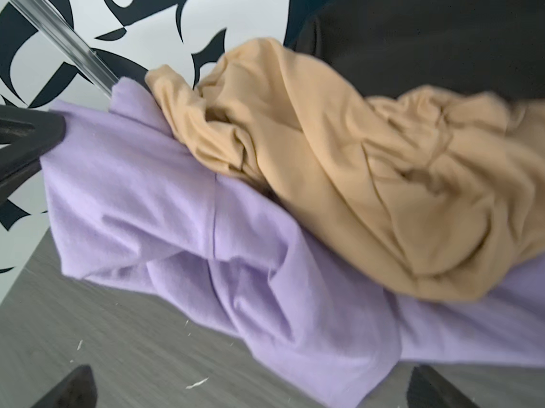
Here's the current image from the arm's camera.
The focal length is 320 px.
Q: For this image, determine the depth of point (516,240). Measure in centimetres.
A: 21.0
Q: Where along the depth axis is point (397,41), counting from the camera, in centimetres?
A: 25.3
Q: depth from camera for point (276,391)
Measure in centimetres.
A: 25.8
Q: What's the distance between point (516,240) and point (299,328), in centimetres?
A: 14.7
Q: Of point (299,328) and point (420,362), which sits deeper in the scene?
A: point (420,362)
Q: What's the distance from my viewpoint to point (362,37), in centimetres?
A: 27.9
